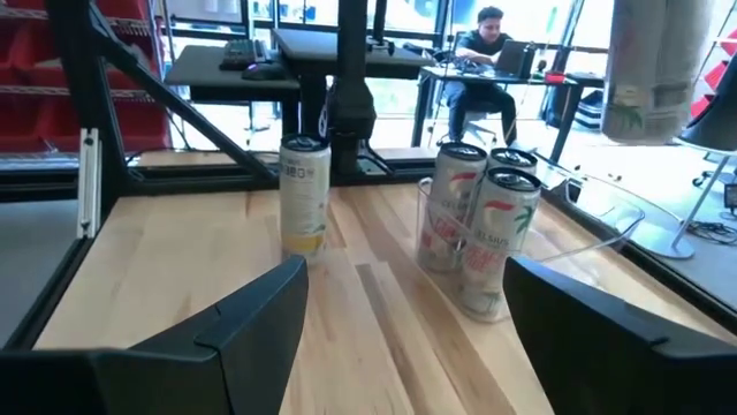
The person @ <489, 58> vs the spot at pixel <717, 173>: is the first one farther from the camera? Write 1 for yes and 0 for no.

1

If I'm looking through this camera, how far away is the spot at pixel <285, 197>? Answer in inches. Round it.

17 in

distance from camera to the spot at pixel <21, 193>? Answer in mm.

530 mm

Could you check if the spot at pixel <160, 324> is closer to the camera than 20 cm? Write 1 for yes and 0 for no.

0

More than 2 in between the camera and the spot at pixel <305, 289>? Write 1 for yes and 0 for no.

1

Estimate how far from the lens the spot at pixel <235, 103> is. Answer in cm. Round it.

109 cm

